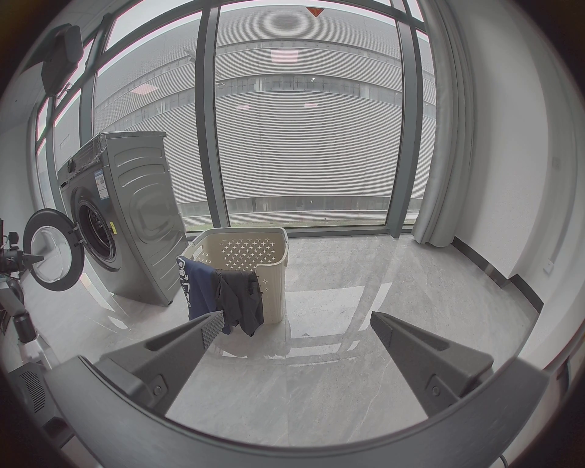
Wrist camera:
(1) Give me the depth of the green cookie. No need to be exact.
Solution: I can't see the green cookie here.
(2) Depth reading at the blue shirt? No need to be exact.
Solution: around 18in
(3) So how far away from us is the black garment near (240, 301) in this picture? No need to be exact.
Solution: around 18in
